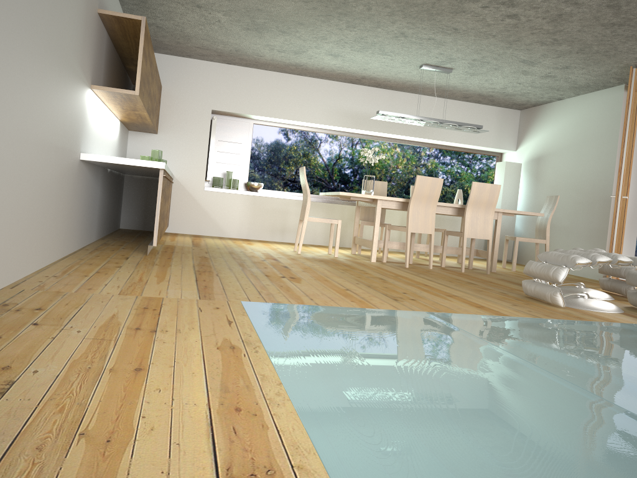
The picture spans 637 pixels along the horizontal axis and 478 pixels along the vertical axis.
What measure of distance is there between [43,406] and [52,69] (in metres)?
2.55

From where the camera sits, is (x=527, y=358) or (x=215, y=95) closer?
(x=527, y=358)

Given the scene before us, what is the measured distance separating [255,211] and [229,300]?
5.03m

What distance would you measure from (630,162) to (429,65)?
2.76 meters

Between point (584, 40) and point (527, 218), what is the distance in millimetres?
3586

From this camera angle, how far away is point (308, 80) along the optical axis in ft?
26.6

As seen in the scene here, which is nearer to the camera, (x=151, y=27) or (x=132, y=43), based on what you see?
(x=132, y=43)

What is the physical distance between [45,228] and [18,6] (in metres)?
1.41

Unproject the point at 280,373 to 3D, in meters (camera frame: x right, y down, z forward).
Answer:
(-0.12, 0.50, 1.81)

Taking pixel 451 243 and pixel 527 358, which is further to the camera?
pixel 451 243

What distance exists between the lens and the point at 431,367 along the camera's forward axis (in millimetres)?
2074

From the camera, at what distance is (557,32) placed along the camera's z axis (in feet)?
17.3

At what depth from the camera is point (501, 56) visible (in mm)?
6204

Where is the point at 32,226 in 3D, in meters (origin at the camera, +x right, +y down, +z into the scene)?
(-1.65, 0.03, 3.18)

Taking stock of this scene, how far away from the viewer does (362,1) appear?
498 cm

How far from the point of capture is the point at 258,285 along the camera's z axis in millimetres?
3684

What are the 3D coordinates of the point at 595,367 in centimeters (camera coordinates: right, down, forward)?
(117, 61, 233)

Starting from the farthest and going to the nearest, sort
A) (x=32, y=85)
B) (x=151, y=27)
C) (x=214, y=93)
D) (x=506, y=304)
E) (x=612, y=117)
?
(x=214, y=93) → (x=612, y=117) → (x=151, y=27) → (x=506, y=304) → (x=32, y=85)

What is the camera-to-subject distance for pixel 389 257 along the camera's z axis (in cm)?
715

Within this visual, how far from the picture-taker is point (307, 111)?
26.6ft

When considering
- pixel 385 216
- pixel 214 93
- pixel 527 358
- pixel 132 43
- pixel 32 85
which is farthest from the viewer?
pixel 385 216

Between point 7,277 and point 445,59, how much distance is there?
17.4 ft

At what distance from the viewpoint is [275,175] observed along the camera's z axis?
8.48 m
